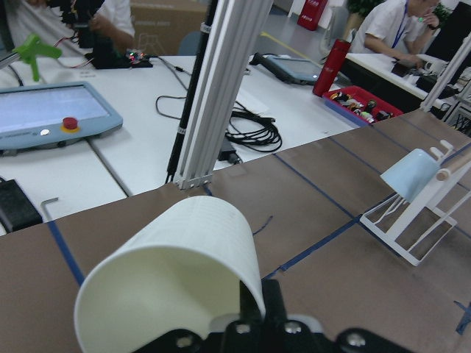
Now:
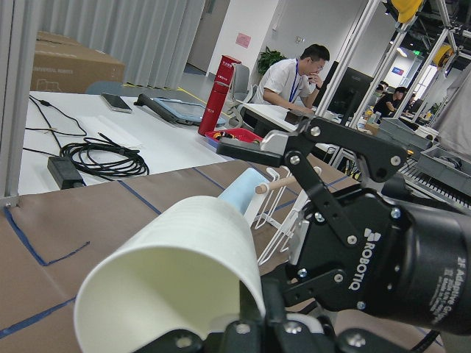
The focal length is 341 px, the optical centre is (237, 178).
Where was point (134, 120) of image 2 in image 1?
[253, 82]
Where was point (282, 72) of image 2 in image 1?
[389, 14]
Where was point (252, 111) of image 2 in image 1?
[356, 63]
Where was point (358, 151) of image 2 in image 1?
moved
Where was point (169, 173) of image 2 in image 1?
[311, 144]
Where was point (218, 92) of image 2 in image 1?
[340, 50]
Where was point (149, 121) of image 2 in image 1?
[267, 83]
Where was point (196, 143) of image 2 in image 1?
[313, 104]
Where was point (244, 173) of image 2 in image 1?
[412, 154]
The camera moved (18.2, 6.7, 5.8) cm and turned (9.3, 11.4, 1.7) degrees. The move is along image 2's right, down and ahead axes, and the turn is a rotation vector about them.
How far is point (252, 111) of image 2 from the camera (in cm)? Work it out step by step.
Match in image 1: (356, 63)
Lens distortion: small
With the camera's turn undone = (356, 63) rotated by (-9.3, -11.4, -1.7) degrees = (278, 124)
Shift in x = 278 − 252 = 26 px
Pixels from centre = 278 − 237 = 41 px
Depth = (focal length × move right − pixels from centre × move ahead) ÷ shift = (341 × 18.2 − 41 × 5.8) ÷ 26 = (6206.2 − 237.8) ÷ 26 = 5968.4 ÷ 26 = 229.6 cm
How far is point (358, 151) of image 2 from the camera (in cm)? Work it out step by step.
Match in image 1: it moved, so can't triangulate
Estimated depth ≈ 19.7 cm
